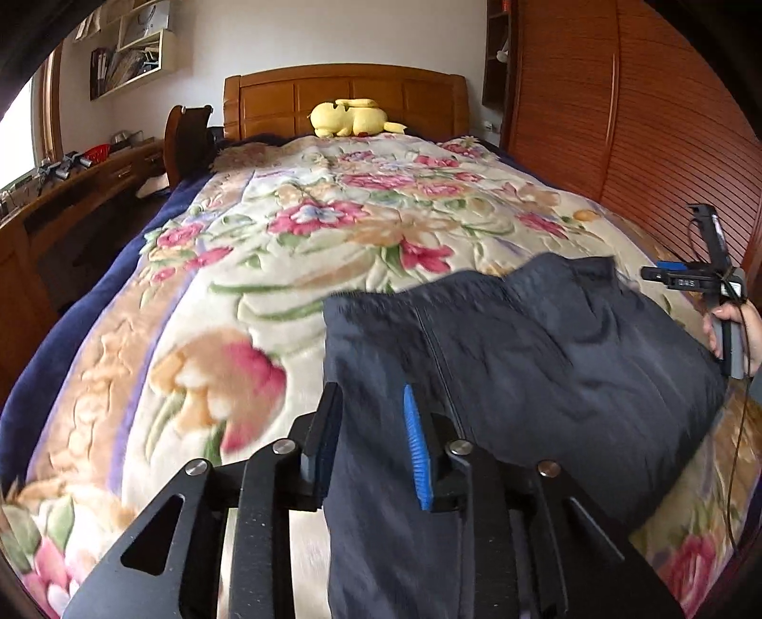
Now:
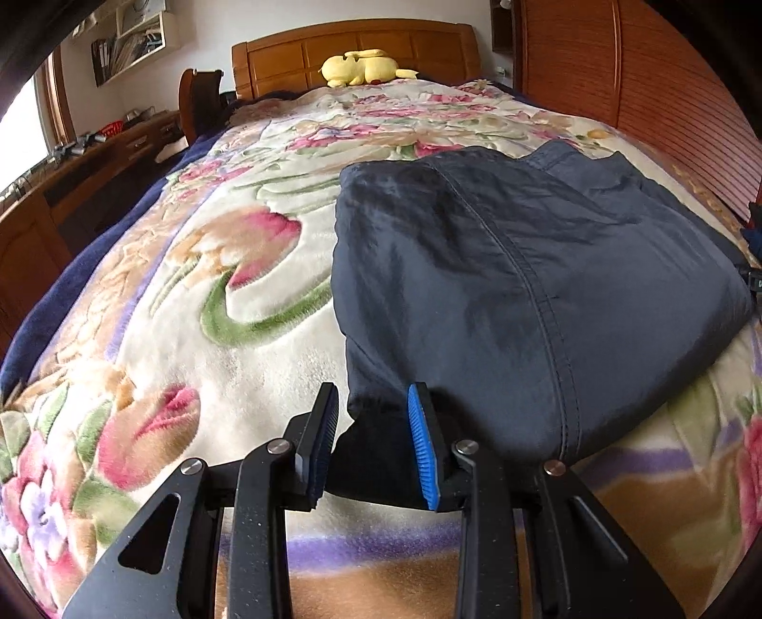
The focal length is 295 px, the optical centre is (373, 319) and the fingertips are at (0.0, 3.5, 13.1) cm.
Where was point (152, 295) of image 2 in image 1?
[143, 430]
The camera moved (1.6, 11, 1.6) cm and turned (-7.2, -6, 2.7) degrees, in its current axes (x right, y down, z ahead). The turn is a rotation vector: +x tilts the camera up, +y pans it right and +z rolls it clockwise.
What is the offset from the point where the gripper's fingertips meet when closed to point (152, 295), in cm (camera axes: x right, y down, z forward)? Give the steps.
Match in image 1: (143, 430)
Lens distortion: too large to triangulate
Depth by eye ≈ 21.6 cm
Right of the camera ≈ -20.5 cm
Down from the camera ≈ -2.2 cm
From the fingertips = (right, down, depth) − fingertips = (-20.5, -2.2, 21.6) − (0.0, 3.5, 13.1) = (-20.5, -5.7, 8.5) cm
Would closing now pinch that exact spot? no
